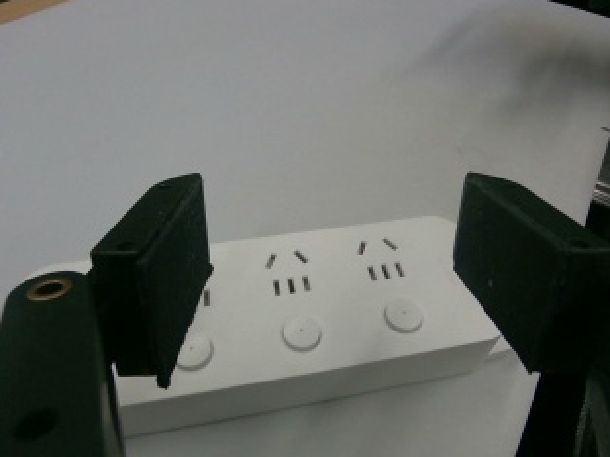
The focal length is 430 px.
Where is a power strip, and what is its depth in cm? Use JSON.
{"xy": [340, 314], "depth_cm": 17.5}
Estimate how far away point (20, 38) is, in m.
0.395
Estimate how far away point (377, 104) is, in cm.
33.2
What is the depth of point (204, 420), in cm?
17.1
